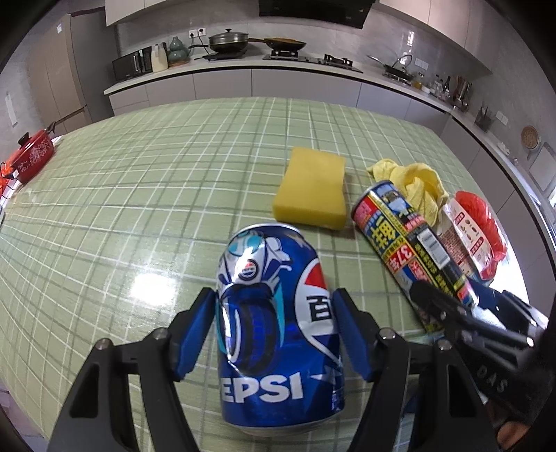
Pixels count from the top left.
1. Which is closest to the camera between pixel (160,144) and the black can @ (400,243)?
black can @ (400,243)
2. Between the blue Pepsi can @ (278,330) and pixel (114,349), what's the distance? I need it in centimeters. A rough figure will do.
7
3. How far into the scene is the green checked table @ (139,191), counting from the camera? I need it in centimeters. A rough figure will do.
21
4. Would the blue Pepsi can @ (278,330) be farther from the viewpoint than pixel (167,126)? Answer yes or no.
No.
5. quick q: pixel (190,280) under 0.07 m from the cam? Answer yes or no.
No.
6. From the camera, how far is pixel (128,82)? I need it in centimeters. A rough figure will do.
108
